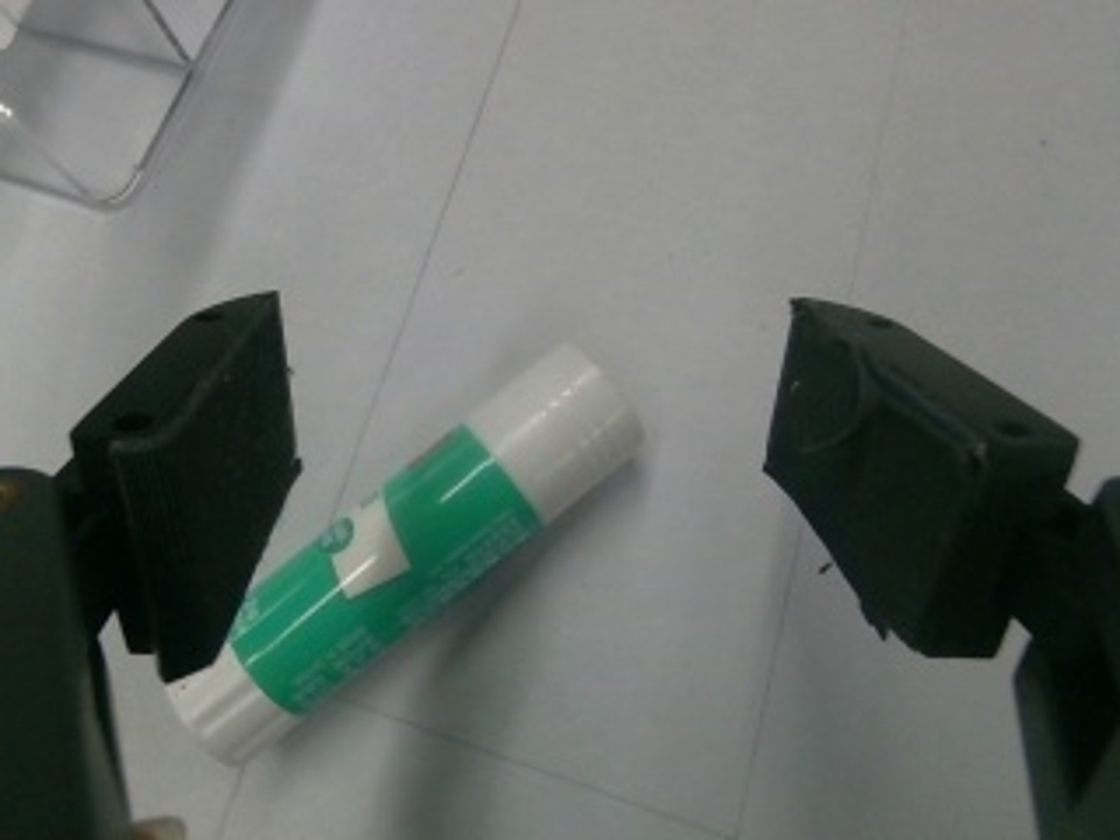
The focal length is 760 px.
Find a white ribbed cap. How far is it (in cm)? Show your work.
Pixel: (558, 428)
Edges: (518, 376), (601, 480)
Apparent span = √((601 - 518)² + (480 - 376)²) = 133 px
Real span ≈ 2.5 cm
Distance from the camera = focal length · real span / apparent span = 760 · 2.5 / 133 = 14.3 cm
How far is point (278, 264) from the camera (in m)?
0.18
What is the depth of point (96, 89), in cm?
19.9
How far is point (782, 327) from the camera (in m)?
0.16
